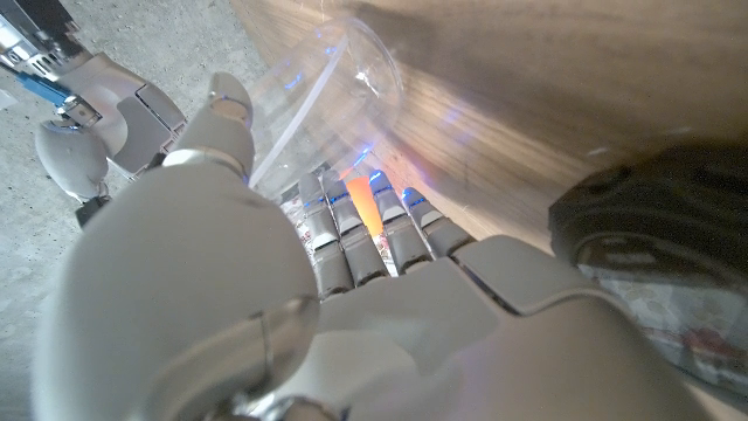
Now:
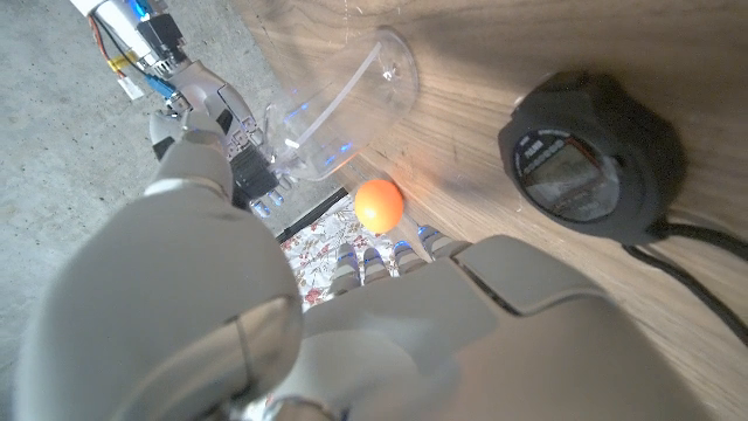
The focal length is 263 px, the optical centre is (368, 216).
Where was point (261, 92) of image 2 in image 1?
[232, 56]
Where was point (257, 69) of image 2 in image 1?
[226, 28]
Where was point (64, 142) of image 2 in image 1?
out of view
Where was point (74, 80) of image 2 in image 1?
out of view
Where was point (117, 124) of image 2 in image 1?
hidden
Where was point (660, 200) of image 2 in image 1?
out of view
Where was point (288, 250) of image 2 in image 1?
hidden
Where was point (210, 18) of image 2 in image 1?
out of view
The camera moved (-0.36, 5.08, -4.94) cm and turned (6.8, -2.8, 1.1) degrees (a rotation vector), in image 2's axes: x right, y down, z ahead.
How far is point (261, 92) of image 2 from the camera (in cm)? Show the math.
In image 1: (232, 56)
Lens distortion: small, but non-square pixels can throw off triangulation
Estimated depth ≈ 81.5 cm
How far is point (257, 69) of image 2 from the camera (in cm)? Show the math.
In image 1: (226, 28)
Lens distortion: small, but non-square pixels can throw off triangulation
Estimated depth ≈ 78.0 cm
